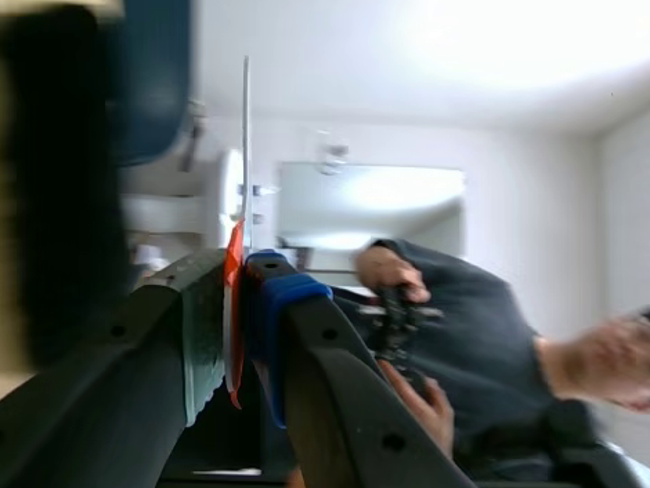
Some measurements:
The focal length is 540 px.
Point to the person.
(490, 343)
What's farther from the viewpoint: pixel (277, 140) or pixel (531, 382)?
Pixel (277, 140)
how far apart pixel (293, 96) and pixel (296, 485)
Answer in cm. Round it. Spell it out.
One hundred ninety-nine centimetres
